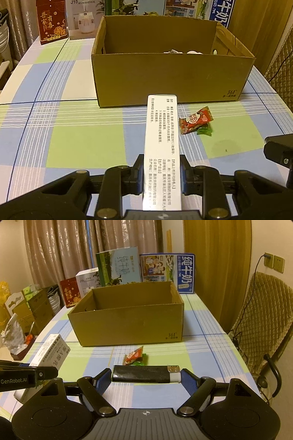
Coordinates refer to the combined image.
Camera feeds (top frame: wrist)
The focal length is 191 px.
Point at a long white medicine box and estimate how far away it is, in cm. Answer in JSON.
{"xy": [161, 139], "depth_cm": 14.2}
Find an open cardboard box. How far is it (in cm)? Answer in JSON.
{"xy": [168, 83], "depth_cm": 37.9}
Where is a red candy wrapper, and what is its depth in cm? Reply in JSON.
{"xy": [195, 122], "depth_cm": 36.5}
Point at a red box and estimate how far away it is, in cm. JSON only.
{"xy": [51, 18], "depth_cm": 51.7}
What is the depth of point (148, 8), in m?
0.587
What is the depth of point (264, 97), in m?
0.495
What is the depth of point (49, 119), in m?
0.355
